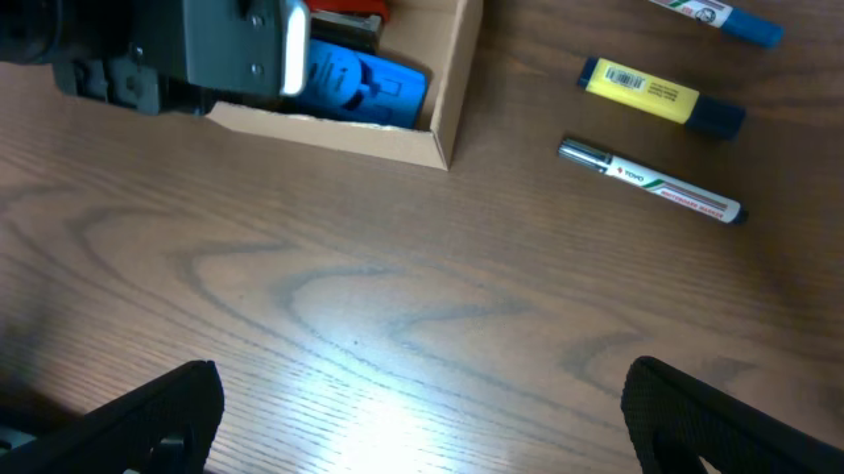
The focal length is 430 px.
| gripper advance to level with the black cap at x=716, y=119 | 23.8cm. |
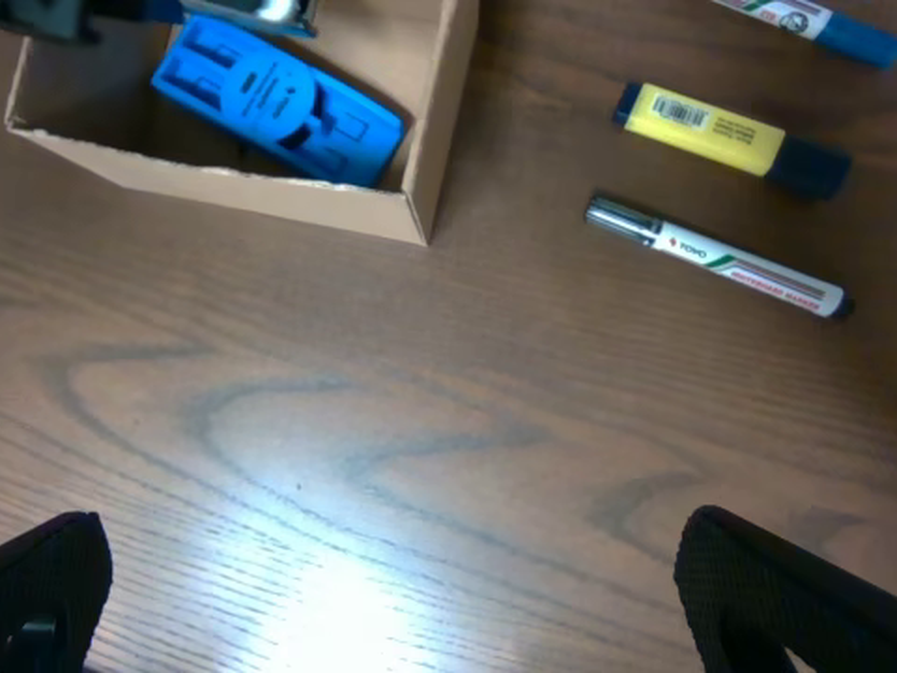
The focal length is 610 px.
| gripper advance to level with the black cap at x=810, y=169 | 23.8cm. |
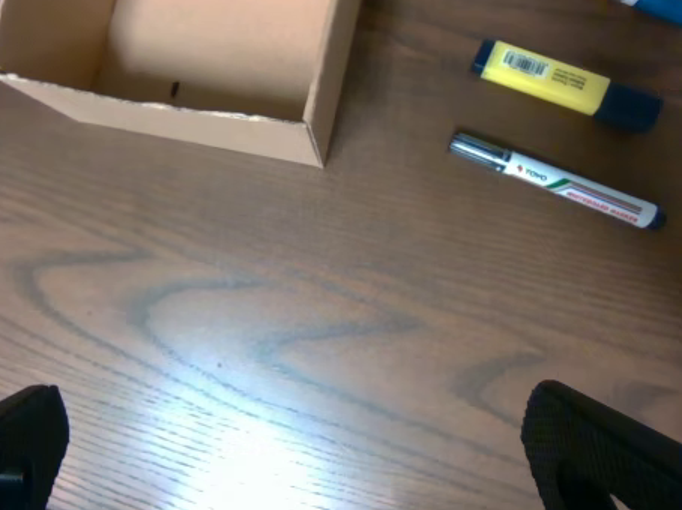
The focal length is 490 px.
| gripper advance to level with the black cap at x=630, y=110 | 23.8cm. |
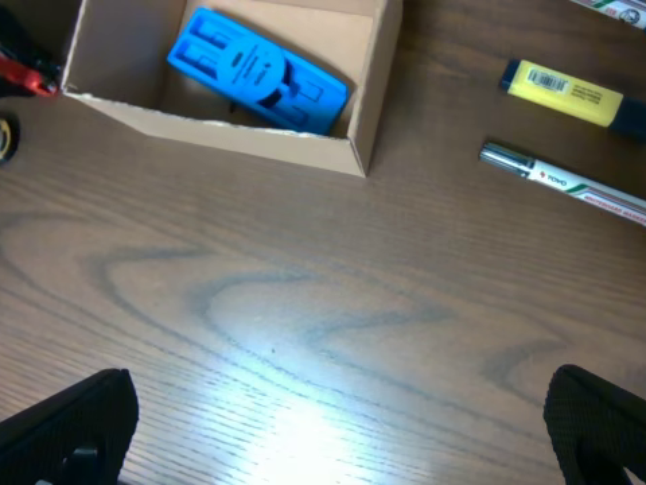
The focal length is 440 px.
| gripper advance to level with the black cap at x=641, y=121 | 23.8cm. |
